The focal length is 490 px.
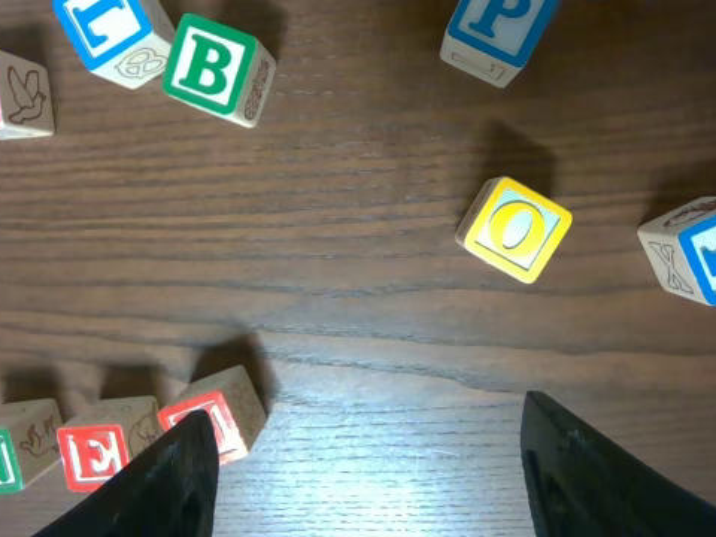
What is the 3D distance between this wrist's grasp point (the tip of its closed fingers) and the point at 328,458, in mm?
142

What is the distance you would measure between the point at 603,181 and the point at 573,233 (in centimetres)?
2.4

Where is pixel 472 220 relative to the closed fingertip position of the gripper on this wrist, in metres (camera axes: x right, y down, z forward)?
(0.044, -0.053, 0.089)

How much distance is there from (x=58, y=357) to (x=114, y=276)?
50 millimetres

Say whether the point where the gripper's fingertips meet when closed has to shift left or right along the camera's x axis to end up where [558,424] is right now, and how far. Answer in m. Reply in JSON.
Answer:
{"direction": "right", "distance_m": 0.034}

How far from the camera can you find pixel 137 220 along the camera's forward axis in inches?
8.56

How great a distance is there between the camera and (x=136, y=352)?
226mm

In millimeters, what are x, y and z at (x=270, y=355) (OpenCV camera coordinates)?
(-40, 40, 221)

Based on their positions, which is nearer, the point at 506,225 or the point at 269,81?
the point at 506,225

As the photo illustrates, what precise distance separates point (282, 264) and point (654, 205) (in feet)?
0.52

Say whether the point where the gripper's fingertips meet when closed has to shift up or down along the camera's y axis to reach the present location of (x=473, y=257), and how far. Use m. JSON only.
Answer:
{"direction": "up", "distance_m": 0.039}

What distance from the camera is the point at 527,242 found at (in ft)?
0.57

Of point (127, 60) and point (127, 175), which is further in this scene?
point (127, 175)

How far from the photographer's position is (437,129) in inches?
7.93

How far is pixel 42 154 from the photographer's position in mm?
217

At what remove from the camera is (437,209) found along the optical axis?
0.676 feet

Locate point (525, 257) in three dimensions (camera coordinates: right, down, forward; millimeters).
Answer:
(61, -4, 176)

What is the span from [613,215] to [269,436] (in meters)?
0.18

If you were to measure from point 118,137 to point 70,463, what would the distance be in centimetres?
14.2

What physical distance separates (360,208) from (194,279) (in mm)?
82

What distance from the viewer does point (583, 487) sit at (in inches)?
2.79

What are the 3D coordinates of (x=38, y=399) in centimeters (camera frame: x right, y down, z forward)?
(-15.7, 6.4, 23.4)

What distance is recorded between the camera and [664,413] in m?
0.21

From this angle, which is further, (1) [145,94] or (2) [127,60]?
(1) [145,94]

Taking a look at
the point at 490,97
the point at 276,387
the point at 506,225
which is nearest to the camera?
the point at 506,225

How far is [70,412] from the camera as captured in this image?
0.23m

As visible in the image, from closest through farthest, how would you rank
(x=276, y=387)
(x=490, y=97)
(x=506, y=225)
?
(x=506, y=225) < (x=490, y=97) < (x=276, y=387)
